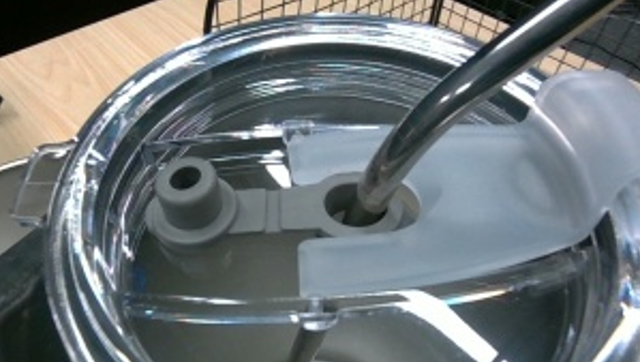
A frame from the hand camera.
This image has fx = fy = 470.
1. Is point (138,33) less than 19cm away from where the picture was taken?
No
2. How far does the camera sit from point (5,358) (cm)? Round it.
5cm
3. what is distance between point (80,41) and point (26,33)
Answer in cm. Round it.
48cm
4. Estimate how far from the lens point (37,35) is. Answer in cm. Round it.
79cm
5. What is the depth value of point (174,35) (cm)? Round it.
42cm
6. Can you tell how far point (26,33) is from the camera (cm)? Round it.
77cm
